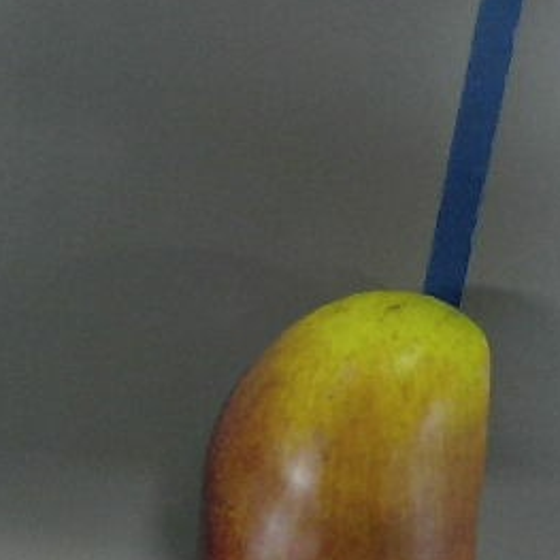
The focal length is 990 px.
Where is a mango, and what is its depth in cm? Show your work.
Pixel: (346, 450)
Edge pixels: (201, 533), (472, 557)
Span in pixels = sqrt((472 - 201)^2 + (557 - 533)^2) = 272 px
True span: about 5.7 cm
Distance = focal length * true span / span in pixels = 990 * 5.7 / 272 = 20.7 cm
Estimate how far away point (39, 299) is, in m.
0.24
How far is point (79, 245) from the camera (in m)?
0.24
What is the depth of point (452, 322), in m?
0.20
